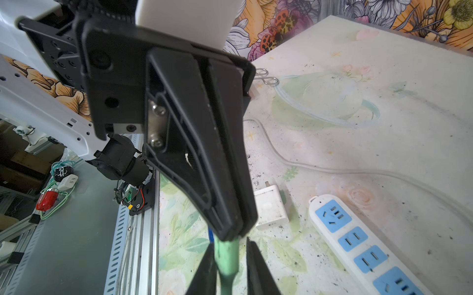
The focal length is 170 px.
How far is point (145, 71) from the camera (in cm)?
8.1
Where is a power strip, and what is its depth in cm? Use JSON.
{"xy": [372, 263], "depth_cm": 20.0}
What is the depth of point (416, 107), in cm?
30.7
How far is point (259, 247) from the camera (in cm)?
27.9
